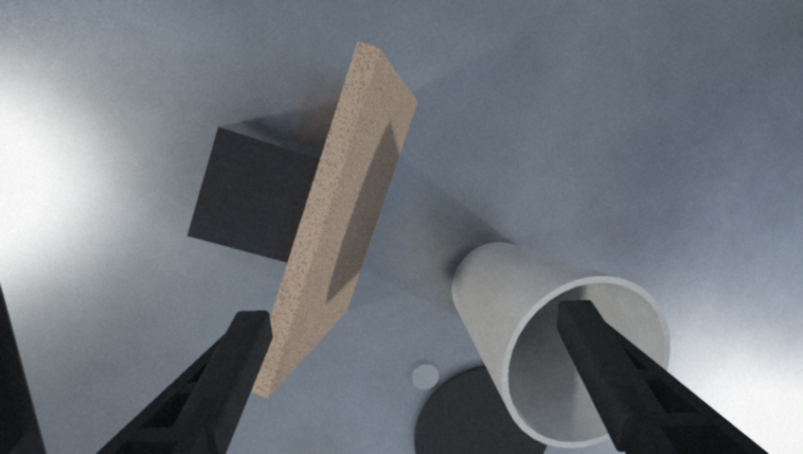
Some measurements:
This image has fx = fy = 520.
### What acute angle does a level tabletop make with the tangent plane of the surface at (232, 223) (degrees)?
0°

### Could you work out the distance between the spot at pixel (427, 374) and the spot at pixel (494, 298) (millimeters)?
108 mm

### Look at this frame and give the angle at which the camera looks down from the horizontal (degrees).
73°

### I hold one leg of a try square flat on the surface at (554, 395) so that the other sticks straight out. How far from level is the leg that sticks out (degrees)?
6°

